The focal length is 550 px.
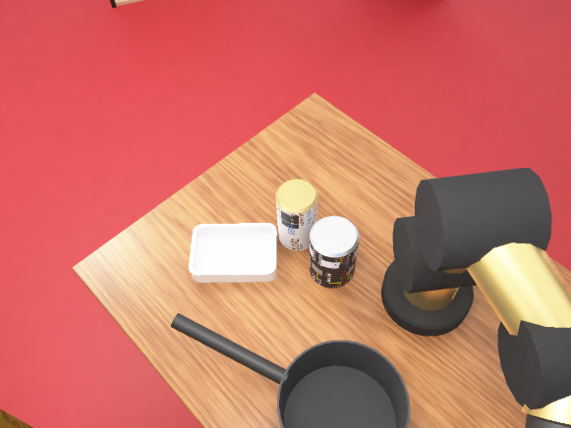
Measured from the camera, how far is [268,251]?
0.941 meters

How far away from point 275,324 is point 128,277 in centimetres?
26.5

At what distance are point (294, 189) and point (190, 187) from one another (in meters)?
0.252

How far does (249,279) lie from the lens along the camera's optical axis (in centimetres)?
90.5

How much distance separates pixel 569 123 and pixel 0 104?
6.932 ft

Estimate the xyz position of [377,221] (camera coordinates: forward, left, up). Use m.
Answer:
(0.971, -0.161, -0.013)

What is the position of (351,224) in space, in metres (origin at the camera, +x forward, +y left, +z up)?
(0.839, -0.099, -0.016)

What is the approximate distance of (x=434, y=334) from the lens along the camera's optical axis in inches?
33.03

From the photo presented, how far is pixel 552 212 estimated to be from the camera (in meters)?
1.778

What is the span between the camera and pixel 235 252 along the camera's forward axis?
3.090 feet

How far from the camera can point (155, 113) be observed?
82.25 inches

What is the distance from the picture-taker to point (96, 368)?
1537 millimetres

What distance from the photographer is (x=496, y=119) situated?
2.008 meters

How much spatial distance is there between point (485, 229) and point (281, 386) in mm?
330

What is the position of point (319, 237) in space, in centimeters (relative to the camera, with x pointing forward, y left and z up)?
(82.8, -5.1, -3.5)

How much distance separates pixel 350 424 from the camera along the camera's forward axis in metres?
0.775
